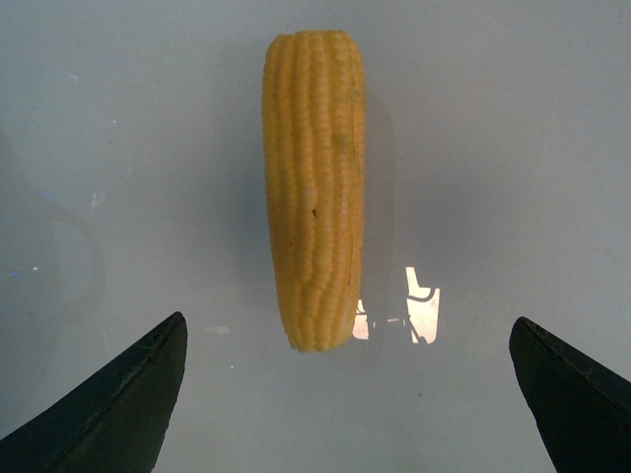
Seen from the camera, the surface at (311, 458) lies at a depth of 24.2 cm.
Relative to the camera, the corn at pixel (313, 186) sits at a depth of 17.3 cm.
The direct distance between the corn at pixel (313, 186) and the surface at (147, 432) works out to 11.7 cm.
